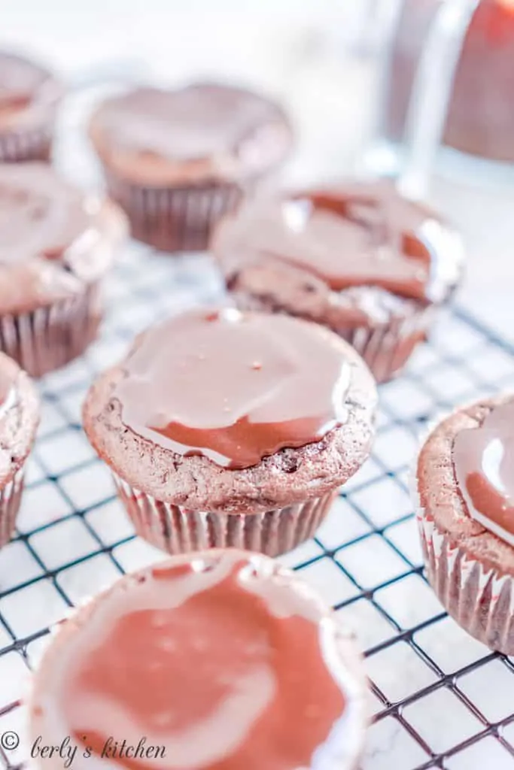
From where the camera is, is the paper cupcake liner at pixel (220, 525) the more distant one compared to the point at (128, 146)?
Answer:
no
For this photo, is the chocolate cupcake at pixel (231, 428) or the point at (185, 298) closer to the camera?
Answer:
chocolate cupcake at pixel (231, 428)
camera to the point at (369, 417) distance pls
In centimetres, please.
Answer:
38
